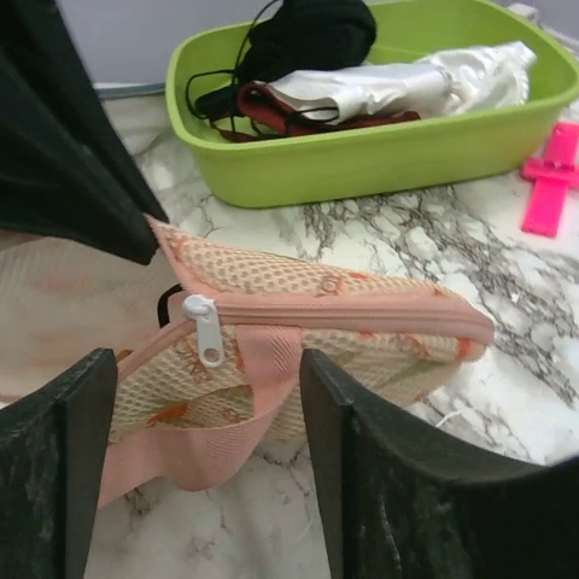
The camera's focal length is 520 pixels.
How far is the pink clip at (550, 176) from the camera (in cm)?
43.7
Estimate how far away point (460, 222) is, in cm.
43.6
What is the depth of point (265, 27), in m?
0.52
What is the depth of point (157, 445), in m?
0.19
